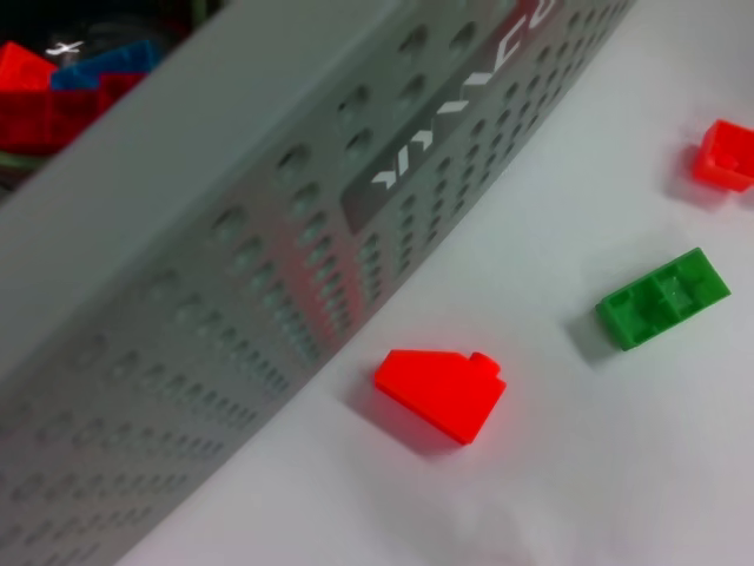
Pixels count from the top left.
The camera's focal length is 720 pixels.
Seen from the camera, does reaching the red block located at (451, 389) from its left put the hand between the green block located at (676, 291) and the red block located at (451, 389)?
no

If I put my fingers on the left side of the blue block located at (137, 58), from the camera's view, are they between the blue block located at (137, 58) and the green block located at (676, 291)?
no

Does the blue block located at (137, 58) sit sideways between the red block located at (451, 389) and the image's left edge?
yes

